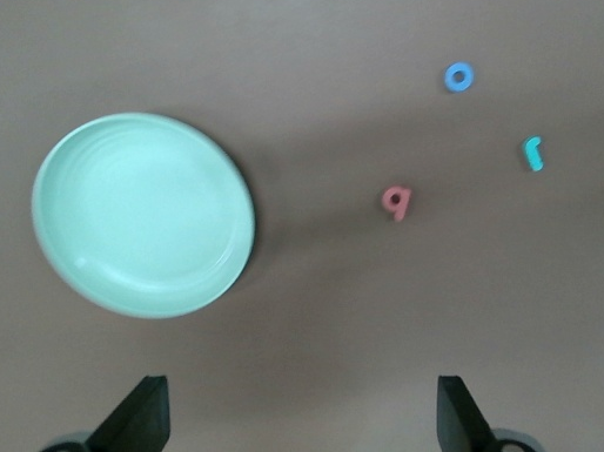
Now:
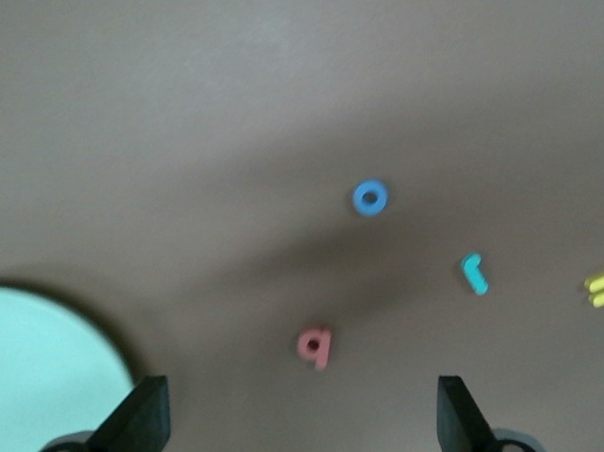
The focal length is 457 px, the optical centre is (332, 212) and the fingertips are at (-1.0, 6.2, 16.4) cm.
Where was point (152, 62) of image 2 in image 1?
out of view
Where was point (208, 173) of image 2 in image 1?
[330, 43]
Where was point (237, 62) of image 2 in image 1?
out of view
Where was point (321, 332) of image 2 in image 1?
[403, 189]
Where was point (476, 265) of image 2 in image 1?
[536, 146]
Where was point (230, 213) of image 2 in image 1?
[343, 79]
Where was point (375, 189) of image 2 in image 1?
[464, 70]
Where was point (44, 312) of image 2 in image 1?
[197, 143]
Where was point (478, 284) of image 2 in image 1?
[535, 162]
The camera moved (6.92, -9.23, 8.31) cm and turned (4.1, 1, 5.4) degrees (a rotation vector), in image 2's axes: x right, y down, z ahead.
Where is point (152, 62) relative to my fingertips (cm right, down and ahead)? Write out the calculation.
In image 1: out of view, so can't triangulate
Depth by eye ≈ 30.7 cm
Right of the camera ≈ -12.2 cm
Down from the camera ≈ -10.2 cm
From the fingertips = (right, down, depth) - fingertips = (-12.2, -10.2, 30.7) - (-1.0, 6.2, 16.4) = (-11.2, -16.4, 14.3) cm
Between the fingers? no
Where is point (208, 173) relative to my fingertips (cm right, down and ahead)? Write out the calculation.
In image 1: (330, 43)
Lens distortion: small
Without the rotation = (330, 43) rotated by (-4.1, -1, -5.4) degrees = (308, 80)
Shift in x = 308 - 208 = 100 px
Pixels from centre = 308 - 332 = -24 px
Depth = (focal length · move right - pixels from centre · move ahead) / shift = (457 · 6.92 - (-24) · 8.31) / 100 = (3162.44 - (-199.44)) / 100 = 3361.88 / 100 = 33.6 cm
Right of the camera = (x - centre x) · depth / focal length = (208 - 332) · 33.6 / 457 = -9.1 cm
Down from the camera = (y - centre y) · depth / focal length = (173 - 212) · 33.6 / 457 = -2.9 cm
From the fingertips = (right, down, depth) - fingertips = (-9.1, -2.9, 33.6) - (-1.0, 6.2, 16.4) = (-8.1, -9.1, 17.2) cm
Between the fingers? no
